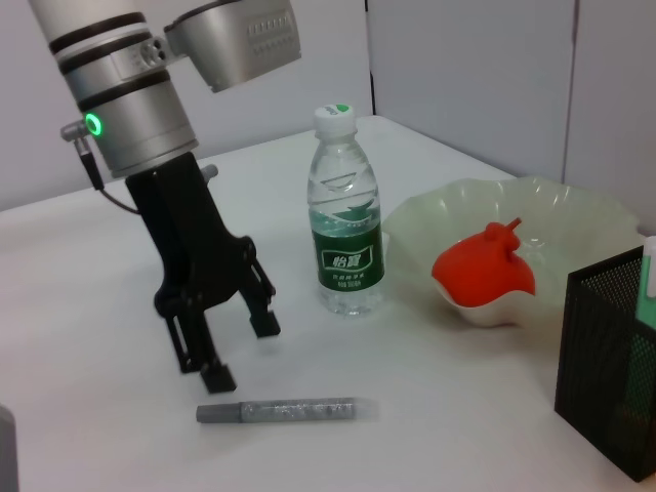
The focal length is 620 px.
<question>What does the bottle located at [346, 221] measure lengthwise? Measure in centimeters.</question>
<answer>It comes to about 18.0 cm.</answer>
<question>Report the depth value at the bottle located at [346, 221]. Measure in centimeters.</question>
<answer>49.4 cm or so.</answer>
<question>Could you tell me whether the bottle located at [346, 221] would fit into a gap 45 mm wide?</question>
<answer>No.</answer>
